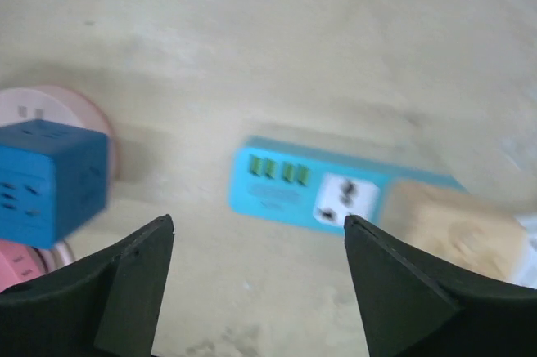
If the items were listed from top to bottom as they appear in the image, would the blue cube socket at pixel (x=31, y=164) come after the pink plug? No
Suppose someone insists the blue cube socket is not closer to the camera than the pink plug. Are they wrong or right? Wrong
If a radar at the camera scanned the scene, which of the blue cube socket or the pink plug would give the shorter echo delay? The blue cube socket
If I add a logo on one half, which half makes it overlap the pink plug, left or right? Left
